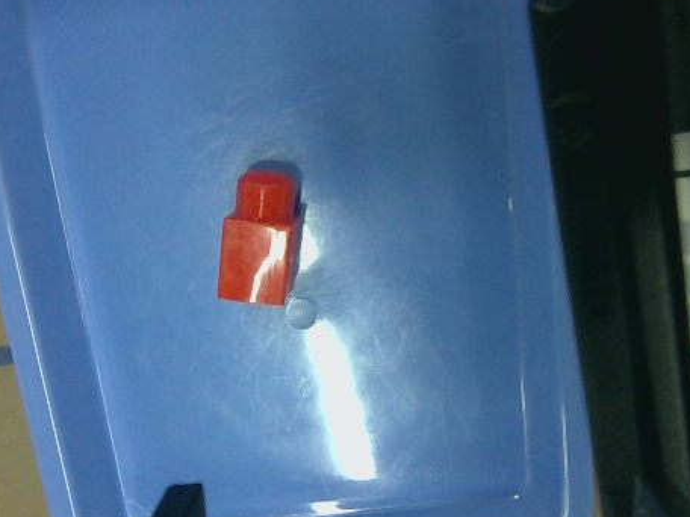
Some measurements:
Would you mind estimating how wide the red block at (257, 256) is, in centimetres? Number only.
3.3
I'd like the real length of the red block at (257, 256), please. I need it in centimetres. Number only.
5.9
